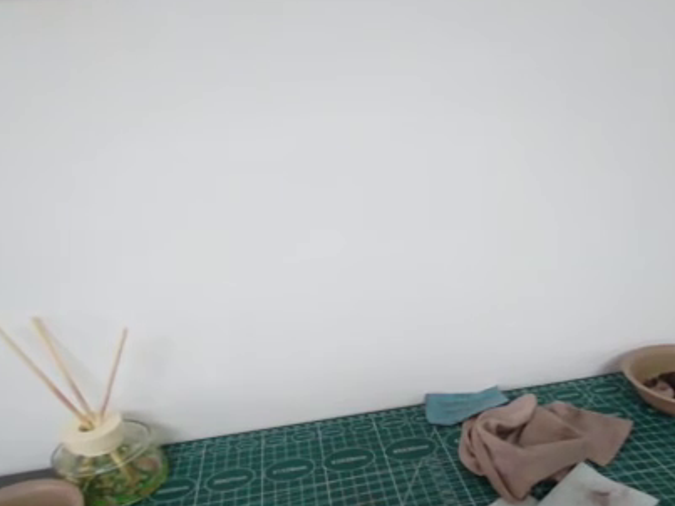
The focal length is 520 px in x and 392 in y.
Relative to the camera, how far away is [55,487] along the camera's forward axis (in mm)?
356

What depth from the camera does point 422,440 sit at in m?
0.415

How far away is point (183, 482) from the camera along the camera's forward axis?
40.0cm

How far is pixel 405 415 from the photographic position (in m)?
0.453

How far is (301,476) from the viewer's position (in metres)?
0.389

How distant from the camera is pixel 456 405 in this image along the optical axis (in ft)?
1.473

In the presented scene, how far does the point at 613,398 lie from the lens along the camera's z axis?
0.438 meters

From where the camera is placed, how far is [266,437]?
44.6cm

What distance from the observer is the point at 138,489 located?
0.384 m
